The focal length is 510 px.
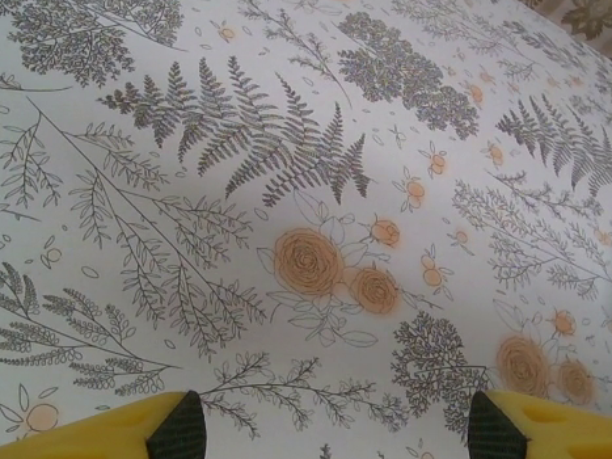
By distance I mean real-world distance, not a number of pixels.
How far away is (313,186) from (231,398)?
12.8 centimetres

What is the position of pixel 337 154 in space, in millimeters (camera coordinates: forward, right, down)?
(318, 20, -47)

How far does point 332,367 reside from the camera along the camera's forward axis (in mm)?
254

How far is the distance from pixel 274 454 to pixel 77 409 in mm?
84

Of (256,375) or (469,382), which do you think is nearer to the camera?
(256,375)

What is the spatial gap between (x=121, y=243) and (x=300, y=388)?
108mm

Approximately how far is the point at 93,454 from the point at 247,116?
0.25m

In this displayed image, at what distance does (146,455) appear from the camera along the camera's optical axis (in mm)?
69

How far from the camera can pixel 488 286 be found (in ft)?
1.04

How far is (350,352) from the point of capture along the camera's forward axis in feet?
0.86

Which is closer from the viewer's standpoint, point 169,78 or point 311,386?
point 311,386

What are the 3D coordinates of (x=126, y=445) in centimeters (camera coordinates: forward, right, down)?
(7.1, -2.5, 3.0)

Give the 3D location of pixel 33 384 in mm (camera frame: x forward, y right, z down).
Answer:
(203, -106, 61)

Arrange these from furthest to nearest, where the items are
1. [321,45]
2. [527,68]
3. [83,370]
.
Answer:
[527,68] > [321,45] > [83,370]

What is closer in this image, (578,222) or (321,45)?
(321,45)

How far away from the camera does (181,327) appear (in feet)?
0.77

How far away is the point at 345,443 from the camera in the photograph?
239 millimetres

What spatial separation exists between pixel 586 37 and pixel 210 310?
54.3 cm

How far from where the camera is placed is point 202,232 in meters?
0.26

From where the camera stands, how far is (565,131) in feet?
1.43

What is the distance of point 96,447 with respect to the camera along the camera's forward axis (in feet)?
0.24

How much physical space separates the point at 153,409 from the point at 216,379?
15.2cm

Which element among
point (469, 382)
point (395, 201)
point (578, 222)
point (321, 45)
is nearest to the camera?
point (469, 382)
